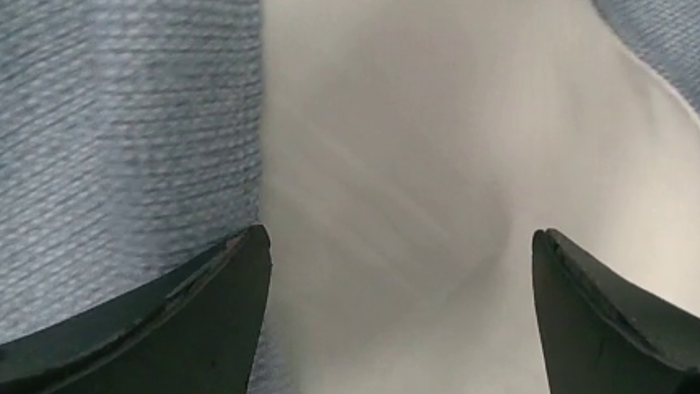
Suppose a fan blew on the pillowcase from the side that faces the centre of the picture. Which way would it get pushed, left or right?
Left.
In an unaltered print of this photo, which half, left or right, should you tell a friend to check for the pillowcase?
Left.
